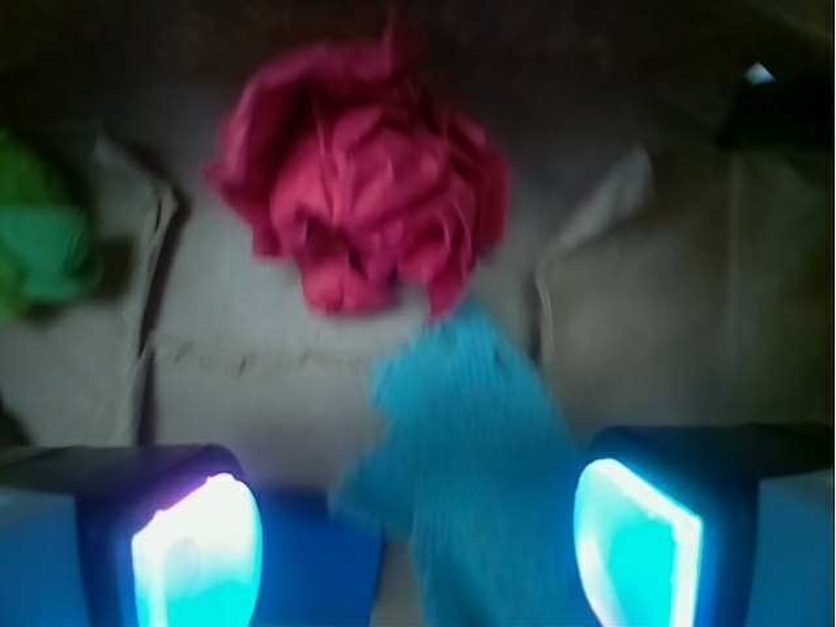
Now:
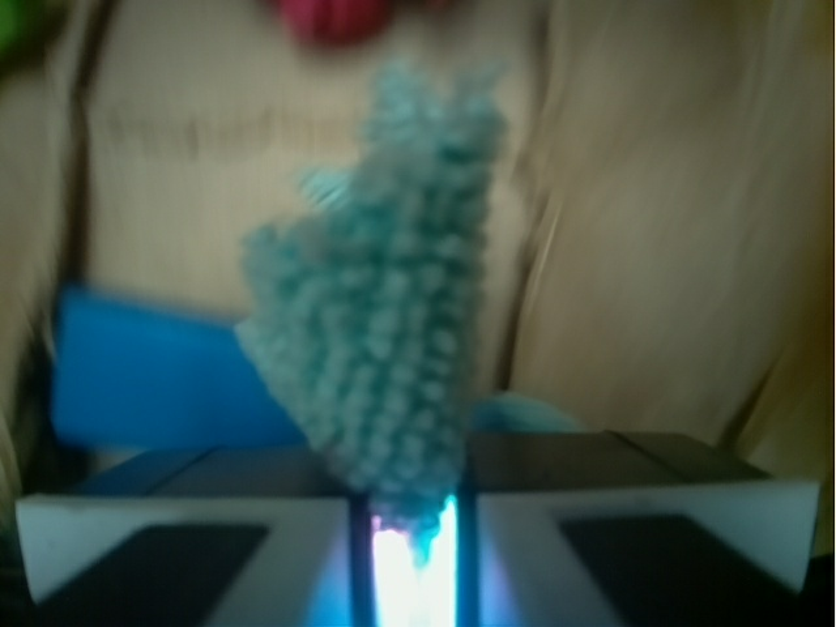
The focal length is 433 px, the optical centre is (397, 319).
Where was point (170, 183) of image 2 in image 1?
[223, 400]
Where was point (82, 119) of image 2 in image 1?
[148, 343]
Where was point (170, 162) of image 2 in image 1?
[223, 383]
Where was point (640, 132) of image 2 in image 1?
[625, 369]
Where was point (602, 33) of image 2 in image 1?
[594, 287]
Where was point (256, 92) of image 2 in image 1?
[295, 326]
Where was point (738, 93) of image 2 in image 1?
[721, 331]
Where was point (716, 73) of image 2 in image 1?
[700, 314]
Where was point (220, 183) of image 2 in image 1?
[264, 401]
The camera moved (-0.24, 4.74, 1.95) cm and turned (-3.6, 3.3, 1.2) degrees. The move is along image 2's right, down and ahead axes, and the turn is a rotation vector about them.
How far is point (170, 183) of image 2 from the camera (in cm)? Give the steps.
Same point in image 1: (223, 400)
Lens distortion: small
Without the rotation = (223, 400) rotated by (3.6, -3.3, -1.2) degrees = (197, 378)
Disparity in y = 378 - 183 = 195 px
Pixels from centre = 378 - 319 = 59 px
Depth = (focal length * move down - pixels from centre * move ahead) / disparity = (433 * 4.74 - 59 * 1.95) / 195 = (2052.42 - 115.05) / 195 = 1937.37 / 195 = 9.9 cm
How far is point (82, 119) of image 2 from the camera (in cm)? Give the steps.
Same point in image 1: (148, 343)
Lens distortion: too large to triangulate
Depth: about 9.3 cm
